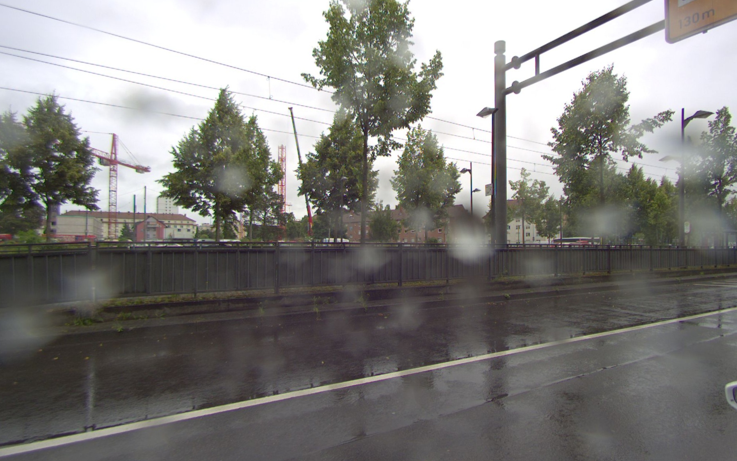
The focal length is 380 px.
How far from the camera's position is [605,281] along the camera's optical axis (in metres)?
11.7

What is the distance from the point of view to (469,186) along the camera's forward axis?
26.6m

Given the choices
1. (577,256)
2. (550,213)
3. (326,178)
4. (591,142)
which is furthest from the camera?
(550,213)

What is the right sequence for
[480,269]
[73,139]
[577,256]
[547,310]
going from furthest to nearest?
[73,139] > [577,256] > [547,310] > [480,269]

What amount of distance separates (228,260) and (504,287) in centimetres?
647

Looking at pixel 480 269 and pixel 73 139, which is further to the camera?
pixel 73 139

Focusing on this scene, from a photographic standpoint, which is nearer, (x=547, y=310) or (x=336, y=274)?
(x=336, y=274)

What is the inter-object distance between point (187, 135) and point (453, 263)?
986 inches

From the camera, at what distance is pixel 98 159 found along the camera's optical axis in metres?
26.3

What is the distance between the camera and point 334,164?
100.0 feet

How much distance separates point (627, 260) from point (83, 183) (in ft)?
101

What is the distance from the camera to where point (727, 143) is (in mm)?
17579

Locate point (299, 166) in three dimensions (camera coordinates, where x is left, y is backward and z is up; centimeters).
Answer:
(580, -3262, 525)

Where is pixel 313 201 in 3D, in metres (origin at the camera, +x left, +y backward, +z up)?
(5.11, -35.90, 2.63)

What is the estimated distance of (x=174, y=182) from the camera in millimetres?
27333

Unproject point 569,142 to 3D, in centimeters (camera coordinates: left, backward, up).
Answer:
(-752, -1432, 318)

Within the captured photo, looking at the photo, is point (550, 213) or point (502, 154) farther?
point (550, 213)

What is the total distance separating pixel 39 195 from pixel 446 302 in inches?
1051

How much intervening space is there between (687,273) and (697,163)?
7.01m

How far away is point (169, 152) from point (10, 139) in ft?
26.7

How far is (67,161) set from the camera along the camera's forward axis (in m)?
23.4

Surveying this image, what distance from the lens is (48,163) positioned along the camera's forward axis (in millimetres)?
23323

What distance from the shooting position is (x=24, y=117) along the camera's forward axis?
23088 millimetres
